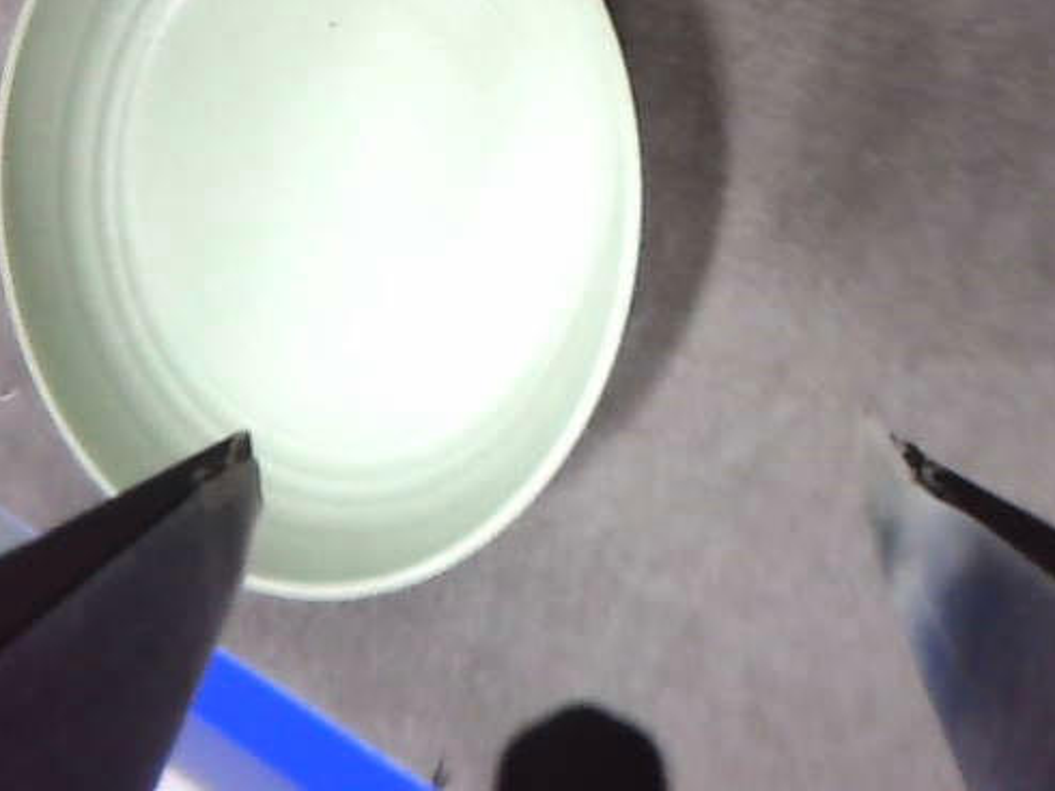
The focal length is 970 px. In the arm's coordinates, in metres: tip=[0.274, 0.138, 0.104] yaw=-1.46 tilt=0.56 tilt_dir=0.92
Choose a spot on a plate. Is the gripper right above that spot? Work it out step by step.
Plate: at (315, 169)
Spot straight below the gripper: (736, 388)
Offset right in the picture: about -0.112 m
Offset up in the picture: about 0.053 m
Picture right, in the arm's axes = (cos(yaw), sin(yaw)) = (cos(-1.46), sin(-1.46)) = (0.111, -0.994)
Picture up, in the arm's axes = (-sin(yaw), cos(yaw)) = (0.994, 0.111)
Move = offset right * picture right + offset up * picture up = -0.112 * (0.111, -0.994) + 0.053 * (0.994, 0.111) = (0.040, 0.117) m
Target = tip + move = (0.274, 0.138) + (0.040, 0.117) = (0.314, 0.255) m
Length of the move = sqrt(0.040^2 + 0.117^2) = 0.124 m
Lined up (within 0.02 m)? 0.124 >= 0.02, so no
